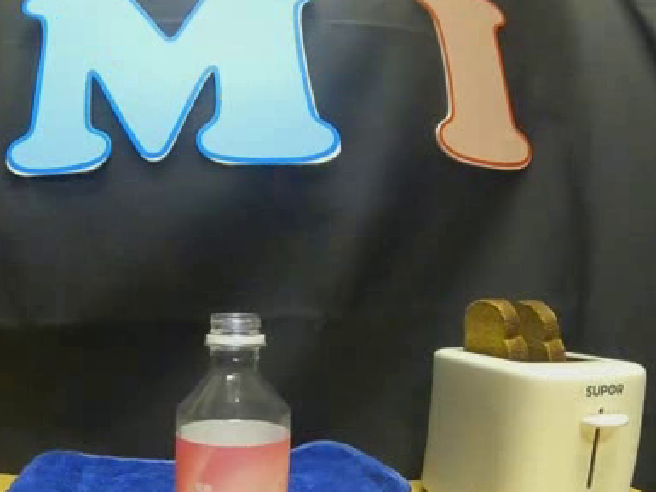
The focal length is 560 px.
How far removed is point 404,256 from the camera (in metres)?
0.600

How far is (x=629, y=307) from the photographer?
0.659 metres

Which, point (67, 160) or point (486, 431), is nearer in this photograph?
point (486, 431)

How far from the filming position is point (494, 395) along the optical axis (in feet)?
1.282

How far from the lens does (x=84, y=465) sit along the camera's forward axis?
1.393ft

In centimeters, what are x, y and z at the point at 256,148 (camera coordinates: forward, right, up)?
(58.8, -7.3, 12.2)

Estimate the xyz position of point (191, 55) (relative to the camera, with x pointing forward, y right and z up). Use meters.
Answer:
(0.598, -0.143, 0.263)

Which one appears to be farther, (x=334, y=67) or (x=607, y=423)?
(x=334, y=67)

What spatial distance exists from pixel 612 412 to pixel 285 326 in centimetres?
34.1

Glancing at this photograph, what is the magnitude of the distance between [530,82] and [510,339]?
0.458 metres

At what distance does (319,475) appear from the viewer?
450 mm

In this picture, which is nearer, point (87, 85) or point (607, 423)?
point (607, 423)

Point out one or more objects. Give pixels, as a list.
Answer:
- water bottle [232,482]

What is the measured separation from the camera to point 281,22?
63.2cm

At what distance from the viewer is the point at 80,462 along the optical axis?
0.431 m

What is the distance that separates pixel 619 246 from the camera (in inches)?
26.49

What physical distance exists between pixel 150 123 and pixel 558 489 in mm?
554

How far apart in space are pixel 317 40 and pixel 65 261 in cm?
42.7
